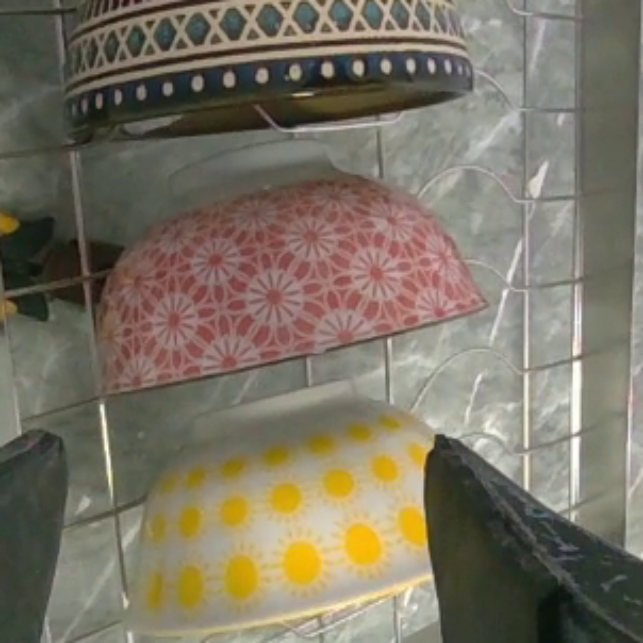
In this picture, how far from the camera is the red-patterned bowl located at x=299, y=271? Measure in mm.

about 220 mm

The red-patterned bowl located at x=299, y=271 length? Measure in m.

about 0.094 m

